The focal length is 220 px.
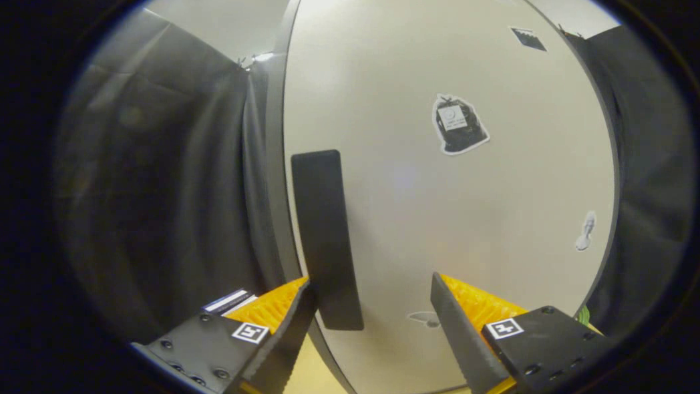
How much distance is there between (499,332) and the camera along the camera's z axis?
58 mm

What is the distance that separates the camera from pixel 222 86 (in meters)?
0.620

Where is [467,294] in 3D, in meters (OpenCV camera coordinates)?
(0.070, 0.071, 0.108)

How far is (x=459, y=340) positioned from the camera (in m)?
0.077

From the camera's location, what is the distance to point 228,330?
71 millimetres

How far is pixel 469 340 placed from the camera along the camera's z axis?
66 millimetres

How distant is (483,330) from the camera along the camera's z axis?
66 millimetres

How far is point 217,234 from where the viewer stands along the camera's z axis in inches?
22.63

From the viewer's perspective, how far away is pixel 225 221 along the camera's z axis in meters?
0.604

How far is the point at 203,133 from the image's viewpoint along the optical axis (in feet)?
1.840
